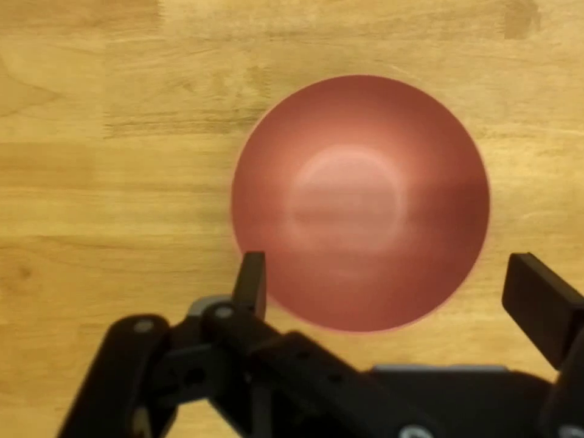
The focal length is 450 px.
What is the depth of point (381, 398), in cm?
7.6
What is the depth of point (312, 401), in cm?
8.0
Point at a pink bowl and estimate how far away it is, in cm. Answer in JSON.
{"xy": [361, 189], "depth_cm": 36.5}
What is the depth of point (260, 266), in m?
0.14
